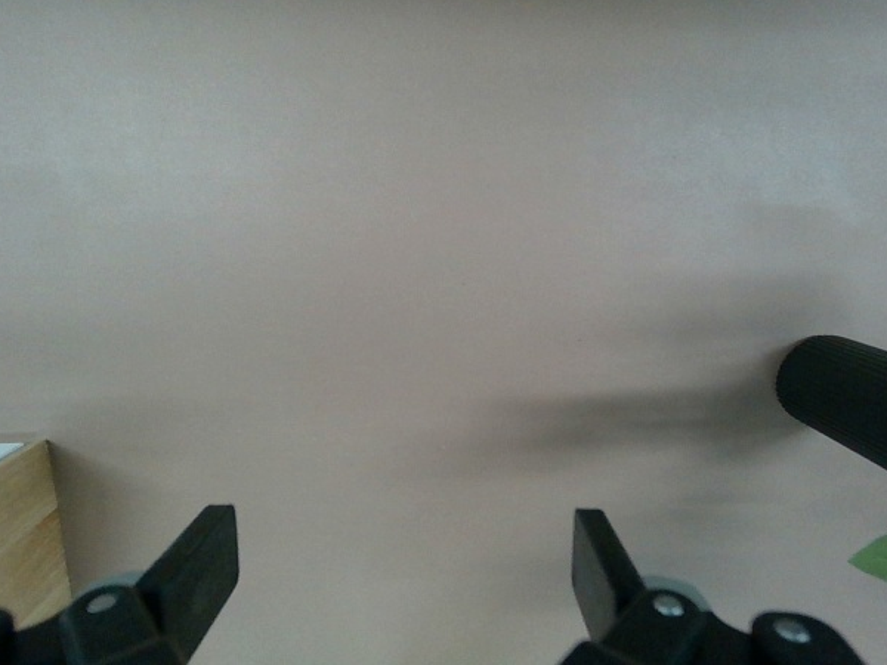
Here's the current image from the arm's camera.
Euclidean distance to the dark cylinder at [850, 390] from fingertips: 435 millimetres
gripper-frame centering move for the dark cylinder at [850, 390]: 332 millimetres right, then 35 millimetres down
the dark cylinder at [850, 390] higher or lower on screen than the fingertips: higher
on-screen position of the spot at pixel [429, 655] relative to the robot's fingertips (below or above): below
